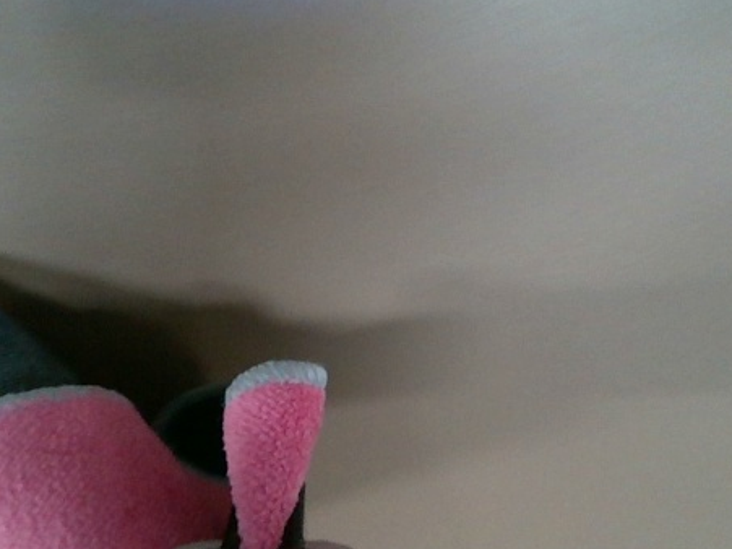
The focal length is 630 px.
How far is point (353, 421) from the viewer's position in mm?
216

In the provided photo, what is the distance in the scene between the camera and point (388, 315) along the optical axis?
0.198m

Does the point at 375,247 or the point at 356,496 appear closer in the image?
the point at 375,247

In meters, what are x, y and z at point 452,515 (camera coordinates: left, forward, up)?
(-0.032, 0.236, -0.090)

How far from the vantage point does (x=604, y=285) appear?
0.642ft

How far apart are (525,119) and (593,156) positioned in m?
0.022

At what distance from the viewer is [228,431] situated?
13.9 centimetres

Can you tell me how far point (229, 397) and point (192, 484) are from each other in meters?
0.041

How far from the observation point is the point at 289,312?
0.197 meters

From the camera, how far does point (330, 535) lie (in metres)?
0.239

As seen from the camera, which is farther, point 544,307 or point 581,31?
point 544,307

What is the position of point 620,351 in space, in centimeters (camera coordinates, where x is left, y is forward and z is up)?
(-8.1, 20.6, -2.5)

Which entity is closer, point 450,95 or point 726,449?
point 450,95

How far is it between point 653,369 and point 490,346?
0.175 feet

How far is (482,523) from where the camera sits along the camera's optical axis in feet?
0.782

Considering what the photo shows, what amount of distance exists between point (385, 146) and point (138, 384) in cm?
11.5

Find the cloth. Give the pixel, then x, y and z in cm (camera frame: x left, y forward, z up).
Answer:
(51, 491), at (7.7, 14.6, -5.3)

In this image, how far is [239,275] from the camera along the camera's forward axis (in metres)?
0.191
